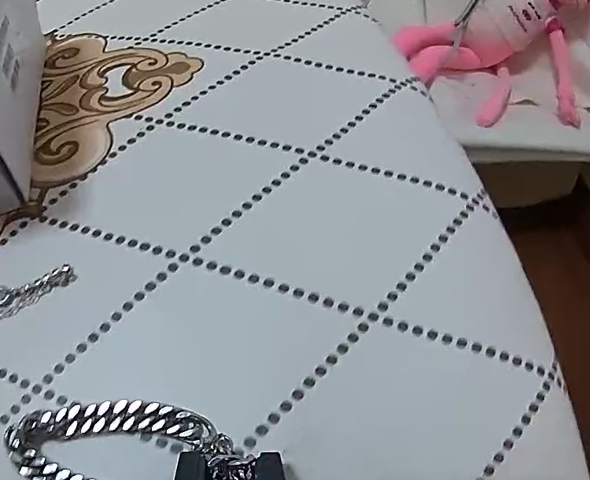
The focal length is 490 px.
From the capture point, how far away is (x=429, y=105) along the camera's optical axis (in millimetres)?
202

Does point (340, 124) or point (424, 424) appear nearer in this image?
point (424, 424)

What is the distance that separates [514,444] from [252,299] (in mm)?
92

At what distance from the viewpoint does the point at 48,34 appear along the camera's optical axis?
0.764ft

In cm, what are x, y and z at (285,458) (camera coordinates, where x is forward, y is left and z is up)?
(12.1, 0.2, -5.8)

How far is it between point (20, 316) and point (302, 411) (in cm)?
9.6

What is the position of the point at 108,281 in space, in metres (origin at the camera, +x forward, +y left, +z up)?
(0.148, 0.059, -0.012)

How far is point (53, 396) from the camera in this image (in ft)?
0.412

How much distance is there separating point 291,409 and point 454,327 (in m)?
0.057

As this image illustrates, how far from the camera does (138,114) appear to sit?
0.191m

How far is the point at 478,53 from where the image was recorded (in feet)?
2.105

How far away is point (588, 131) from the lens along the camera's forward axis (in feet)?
1.905

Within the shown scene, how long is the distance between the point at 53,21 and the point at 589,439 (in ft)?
2.435

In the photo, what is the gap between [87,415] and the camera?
0.402 feet

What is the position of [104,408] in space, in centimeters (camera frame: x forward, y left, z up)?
(12.5, 5.4, -4.7)

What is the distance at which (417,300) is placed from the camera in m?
0.149

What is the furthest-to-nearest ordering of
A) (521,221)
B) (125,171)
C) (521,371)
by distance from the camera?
(521,221) → (125,171) → (521,371)

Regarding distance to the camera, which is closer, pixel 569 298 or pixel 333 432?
pixel 333 432

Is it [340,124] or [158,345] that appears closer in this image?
[158,345]

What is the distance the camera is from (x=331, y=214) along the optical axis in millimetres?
166

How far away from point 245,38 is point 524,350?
182 millimetres

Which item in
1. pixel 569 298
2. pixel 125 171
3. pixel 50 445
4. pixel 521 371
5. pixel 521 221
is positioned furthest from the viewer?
pixel 521 221

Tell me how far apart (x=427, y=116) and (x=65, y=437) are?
181 millimetres
